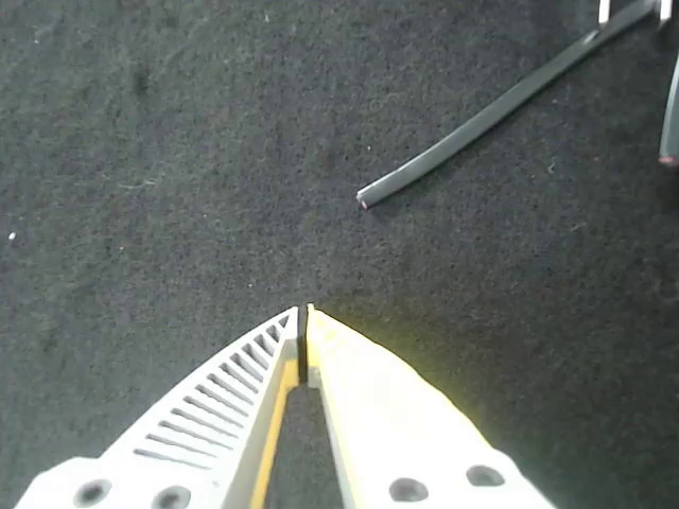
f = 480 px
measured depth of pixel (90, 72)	14.8 centimetres
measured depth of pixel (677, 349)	11.0 centimetres
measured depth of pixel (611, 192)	11.5 centimetres
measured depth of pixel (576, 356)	11.4 centimetres
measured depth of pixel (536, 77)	12.0 centimetres
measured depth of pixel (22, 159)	15.2 centimetres
